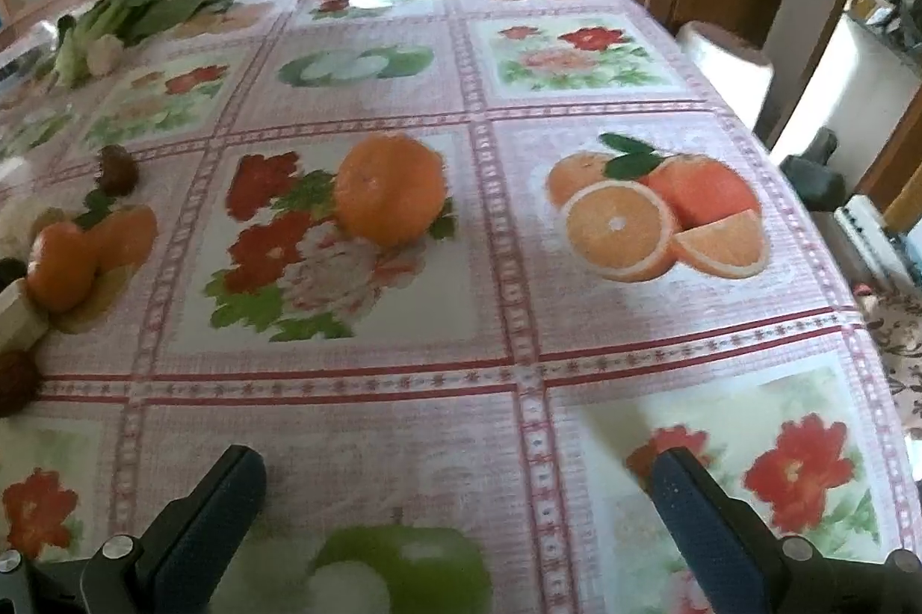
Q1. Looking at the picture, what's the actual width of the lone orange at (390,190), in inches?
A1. 1.4

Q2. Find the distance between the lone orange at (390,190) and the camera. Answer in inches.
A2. 5.1

